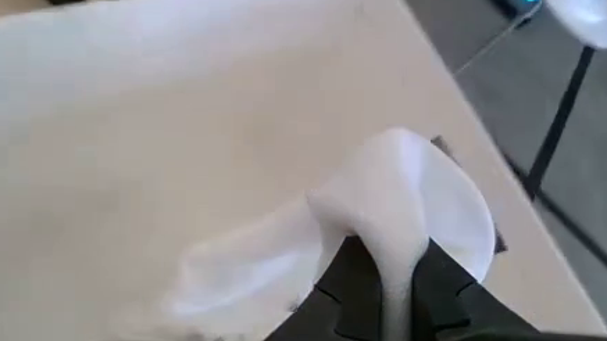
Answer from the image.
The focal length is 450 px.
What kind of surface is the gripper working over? It's working over a pale, light-coloured tabletop.
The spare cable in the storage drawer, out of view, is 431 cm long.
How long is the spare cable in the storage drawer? The spare cable is 431 cm long.
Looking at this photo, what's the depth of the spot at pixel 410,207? Around 9.7 cm.
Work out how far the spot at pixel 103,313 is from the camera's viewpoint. 30.8 cm, roughly.
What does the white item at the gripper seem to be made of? Soft fabric, by the look of it.
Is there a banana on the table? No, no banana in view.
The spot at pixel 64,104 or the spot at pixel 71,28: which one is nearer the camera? The spot at pixel 71,28 is closer to the camera.
